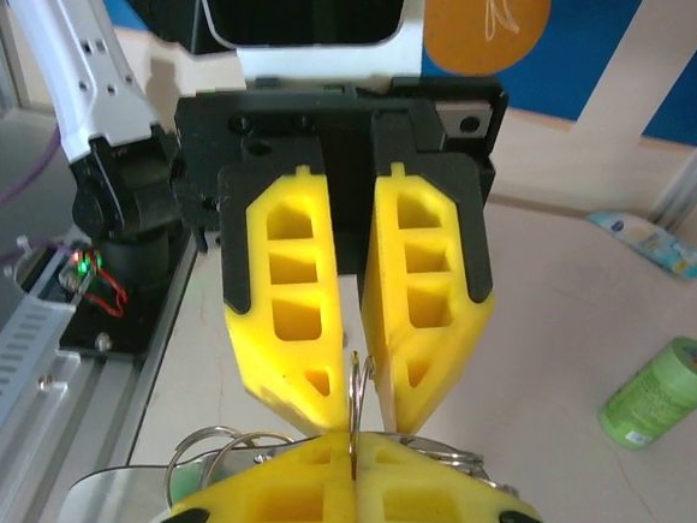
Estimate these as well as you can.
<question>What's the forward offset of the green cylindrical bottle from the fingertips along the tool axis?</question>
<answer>About 23.2 centimeters along the axis.</answer>
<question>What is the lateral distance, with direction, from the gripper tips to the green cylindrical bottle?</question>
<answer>About 26.4 centimeters to the right, I think.</answer>
